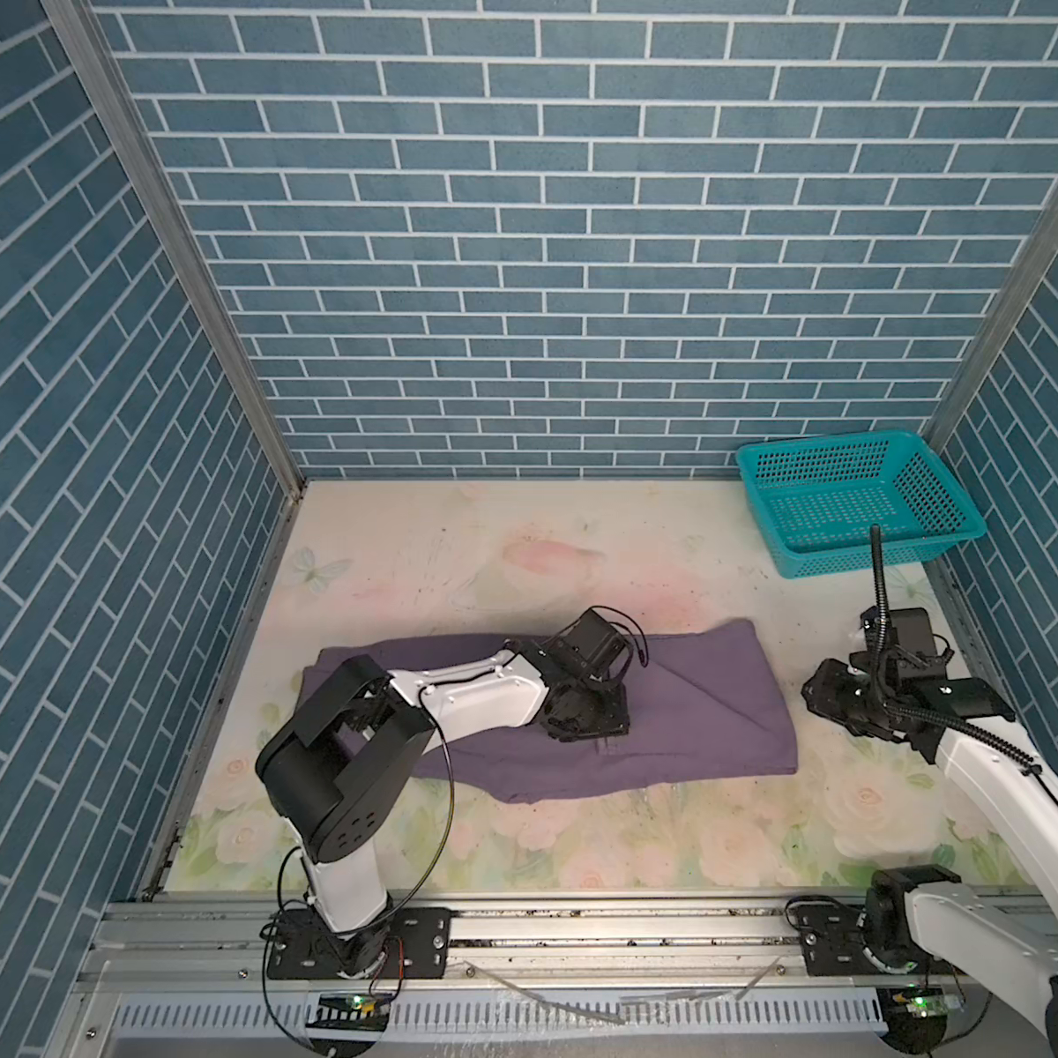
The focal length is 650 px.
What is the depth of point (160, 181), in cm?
83.6
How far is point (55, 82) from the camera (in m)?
0.70
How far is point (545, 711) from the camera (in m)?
0.67
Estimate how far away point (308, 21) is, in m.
0.72
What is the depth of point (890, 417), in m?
1.16
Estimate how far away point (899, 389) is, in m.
1.12
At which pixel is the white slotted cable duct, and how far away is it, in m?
(641, 1012), 0.715 m
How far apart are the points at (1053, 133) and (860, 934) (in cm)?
100.9
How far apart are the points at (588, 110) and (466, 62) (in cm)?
15.0
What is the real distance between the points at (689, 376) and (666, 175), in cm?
32.8
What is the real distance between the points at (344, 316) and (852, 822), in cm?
102.4
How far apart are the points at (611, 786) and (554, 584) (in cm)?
35.2
